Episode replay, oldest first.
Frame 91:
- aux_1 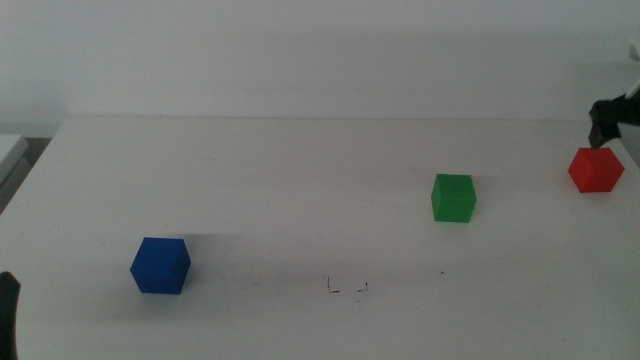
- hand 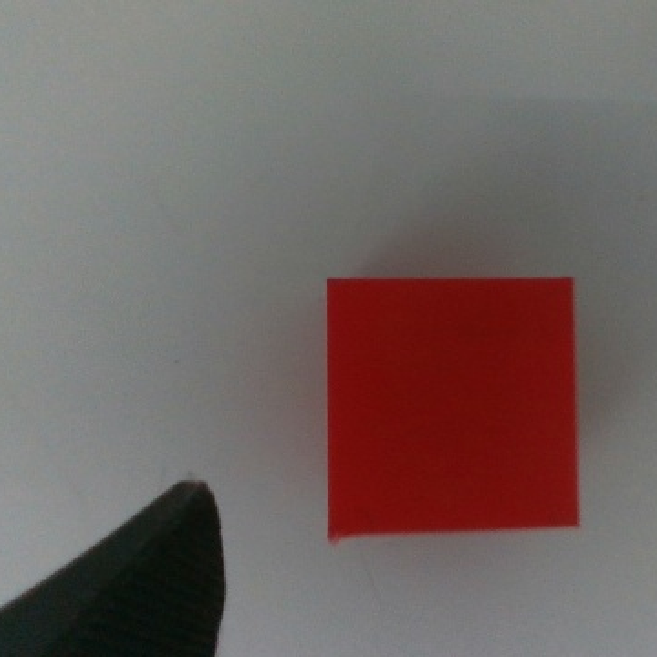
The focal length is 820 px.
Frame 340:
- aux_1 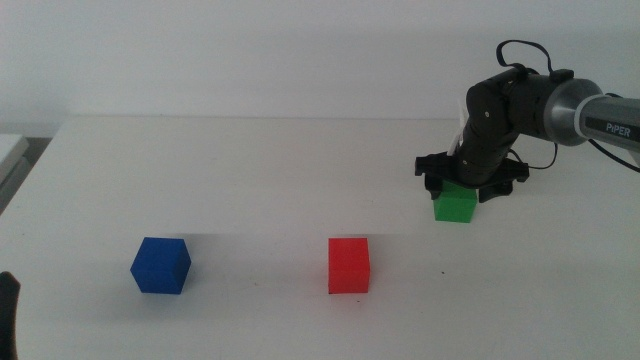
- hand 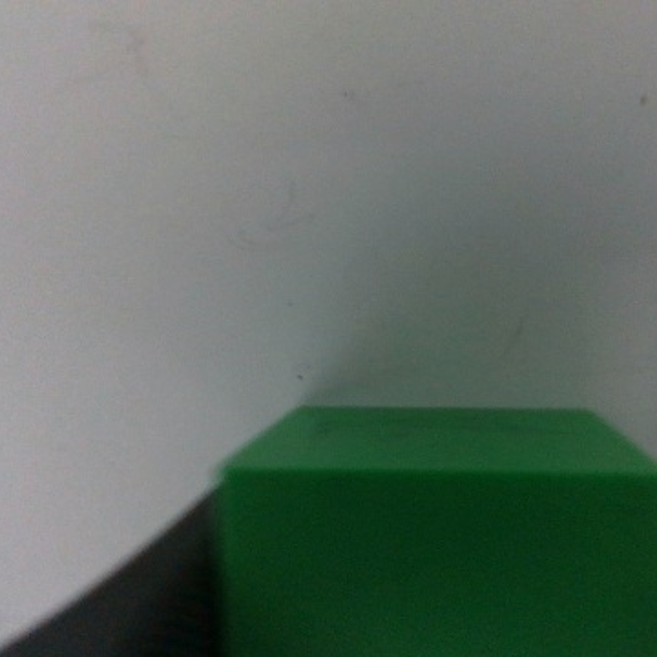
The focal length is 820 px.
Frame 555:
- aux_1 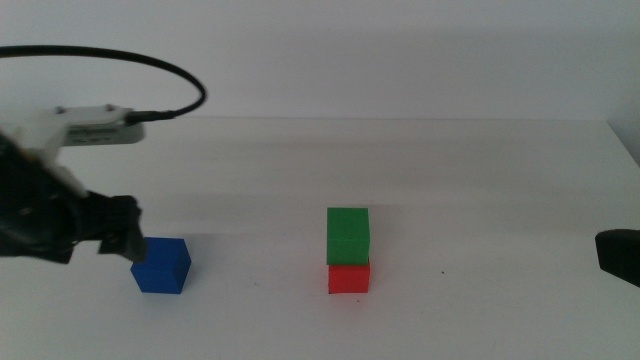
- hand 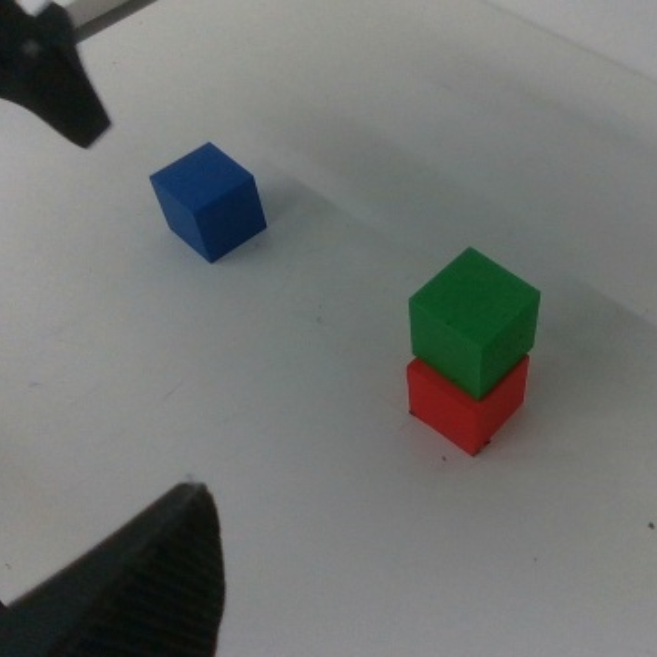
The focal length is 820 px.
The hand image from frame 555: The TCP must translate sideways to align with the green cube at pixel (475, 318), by 0.017 metres right.
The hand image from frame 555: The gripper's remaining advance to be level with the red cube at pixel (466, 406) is 0.300 metres.
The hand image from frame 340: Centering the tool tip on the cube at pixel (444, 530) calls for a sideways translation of 0.004 metres left.
